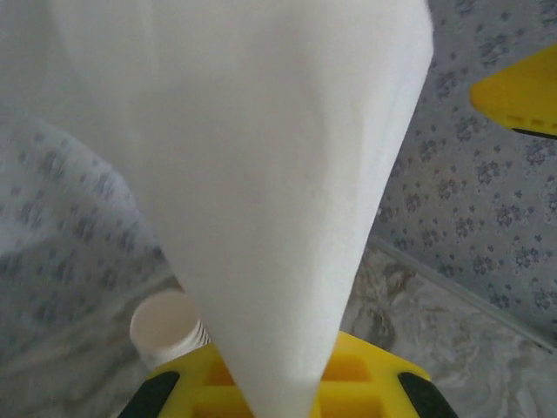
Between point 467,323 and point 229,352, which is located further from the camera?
point 467,323

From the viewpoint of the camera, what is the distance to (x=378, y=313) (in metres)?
0.642

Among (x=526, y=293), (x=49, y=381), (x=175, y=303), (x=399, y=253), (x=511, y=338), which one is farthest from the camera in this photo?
(x=399, y=253)

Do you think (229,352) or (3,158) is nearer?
(229,352)

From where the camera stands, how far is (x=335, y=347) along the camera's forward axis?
2.82 inches

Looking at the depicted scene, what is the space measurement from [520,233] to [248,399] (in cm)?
70.3

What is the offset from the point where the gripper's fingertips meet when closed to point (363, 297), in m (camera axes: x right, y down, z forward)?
(0.157, 0.138, 0.578)

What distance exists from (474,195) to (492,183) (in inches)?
1.61

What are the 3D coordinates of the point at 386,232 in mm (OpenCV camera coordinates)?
(259, 56, 849)

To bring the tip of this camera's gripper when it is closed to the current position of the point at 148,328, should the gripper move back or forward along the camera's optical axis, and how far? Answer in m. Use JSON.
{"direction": "forward", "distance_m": 0.336}

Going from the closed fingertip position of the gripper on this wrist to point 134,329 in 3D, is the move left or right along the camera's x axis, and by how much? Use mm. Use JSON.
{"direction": "left", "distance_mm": 188}

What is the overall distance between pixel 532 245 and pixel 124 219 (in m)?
0.744

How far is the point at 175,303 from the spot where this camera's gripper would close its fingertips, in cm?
40.4

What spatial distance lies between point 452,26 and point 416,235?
430 millimetres

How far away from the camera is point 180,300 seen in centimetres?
46.2

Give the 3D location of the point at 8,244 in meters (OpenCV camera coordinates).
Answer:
(-0.421, 0.053, 0.518)

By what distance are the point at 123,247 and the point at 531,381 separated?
745mm

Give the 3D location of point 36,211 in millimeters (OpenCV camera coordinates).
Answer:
(-383, 3, 525)

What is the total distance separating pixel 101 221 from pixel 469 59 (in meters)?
0.682

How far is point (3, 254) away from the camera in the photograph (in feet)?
1.706

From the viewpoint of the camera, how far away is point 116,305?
668 mm

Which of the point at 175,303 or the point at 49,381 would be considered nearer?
the point at 175,303

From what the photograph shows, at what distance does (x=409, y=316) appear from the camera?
0.635 metres

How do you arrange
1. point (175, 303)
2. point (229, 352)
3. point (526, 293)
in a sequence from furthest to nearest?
1. point (526, 293)
2. point (175, 303)
3. point (229, 352)

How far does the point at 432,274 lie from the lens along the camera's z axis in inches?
29.43

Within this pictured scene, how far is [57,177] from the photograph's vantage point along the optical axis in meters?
0.526

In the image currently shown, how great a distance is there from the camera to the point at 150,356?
1.340 feet
